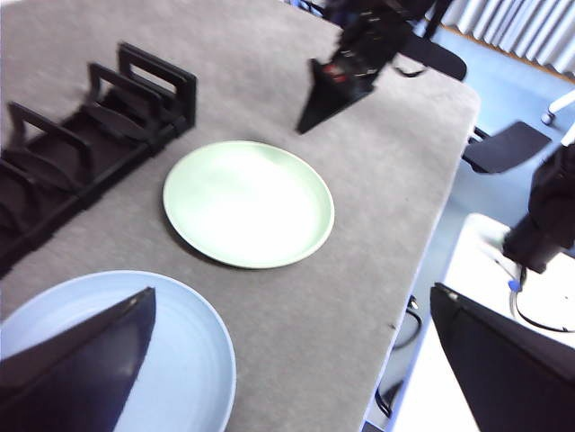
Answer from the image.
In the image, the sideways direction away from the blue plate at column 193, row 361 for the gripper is right.
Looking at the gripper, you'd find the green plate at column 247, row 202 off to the left in this shot.
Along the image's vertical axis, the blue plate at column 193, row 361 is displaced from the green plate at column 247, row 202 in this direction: down.
